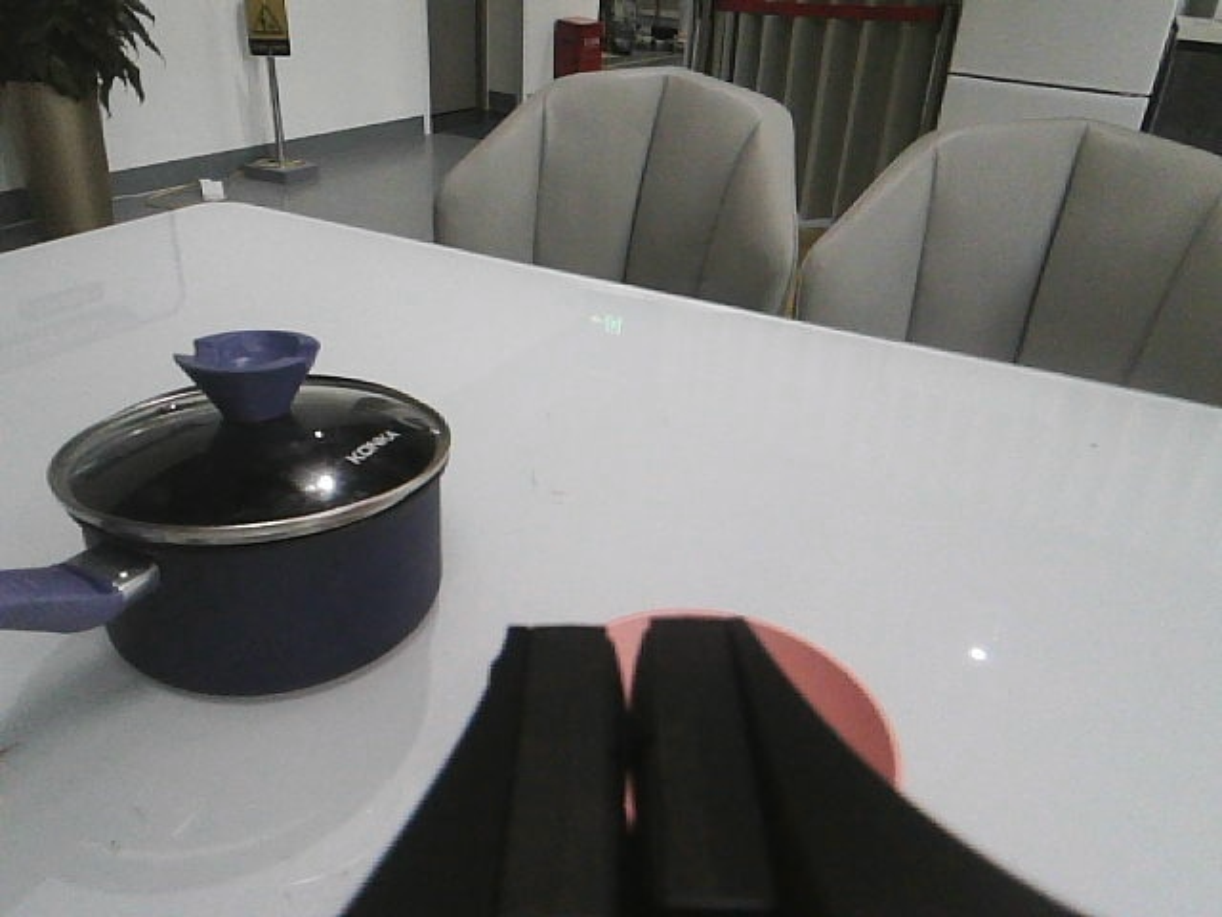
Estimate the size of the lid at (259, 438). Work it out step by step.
Real span ≈ 17.1 cm
Opposite edges: (73, 438), (447, 438)
Span in pixels = 447 − 73 = 374 px
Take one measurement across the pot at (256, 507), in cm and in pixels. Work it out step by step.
Real span ≈ 17.8 cm
Opposite edges: (60, 450), (438, 578)
Span in pixels = √((438 − 60)² + (578 − 450)²) = 399 px
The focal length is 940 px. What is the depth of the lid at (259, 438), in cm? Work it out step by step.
Distance from the camera = focal length × real span ÷ span in pixels = 940 × 17.1 ÷ 374 = 43.0 cm
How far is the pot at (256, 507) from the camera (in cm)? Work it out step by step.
Distance from the camera = focal length × real span ÷ span in pixels = 940 × 17.8 ÷ 399 = 41.9 cm
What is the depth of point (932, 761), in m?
0.416
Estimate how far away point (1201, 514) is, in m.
0.619
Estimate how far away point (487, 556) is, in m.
0.526
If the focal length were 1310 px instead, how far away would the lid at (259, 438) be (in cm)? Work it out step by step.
Distance from the camera = focal length × real span ÷ span in pixels = 1310 × 17.1 ÷ 374 = 59.9 cm
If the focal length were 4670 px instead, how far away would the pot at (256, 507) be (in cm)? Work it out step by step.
Distance from the camera = focal length × real span ÷ span in pixels = 4670 × 17.8 ÷ 399 = 208.3 cm
